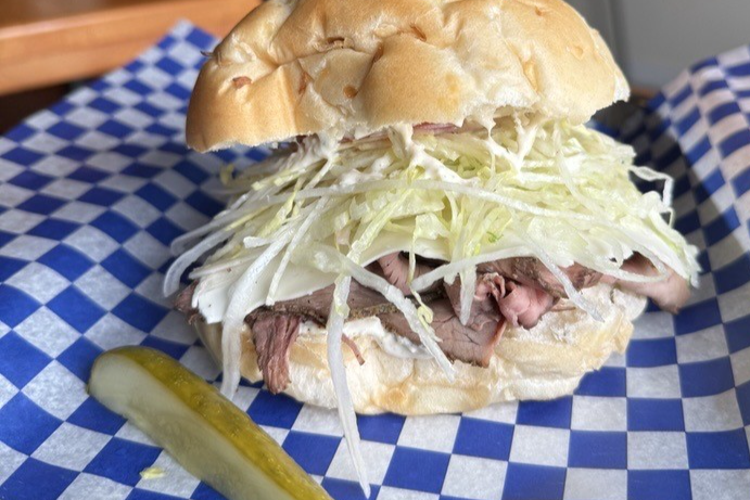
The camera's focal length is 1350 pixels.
Say the depth of the dill pickle spear. Use centimetres. Round it.
30
Estimate the distance between the camera and point column 547, row 389. Use centimetres. Round it.
34
Give the depth of the bottom bun located at column 472, row 385 relative to the camera. Use centimetres. Round it.
33
Could you estimate how far the roast beef sandwich is from the camera in centimetres? Round it.
33
How far away does the top bun located at column 401, row 56 sit from the point where this was shot in centimetres? Round it.
32
Report the depth value at the shredded lettuce. Use centimetres. Round it.
33
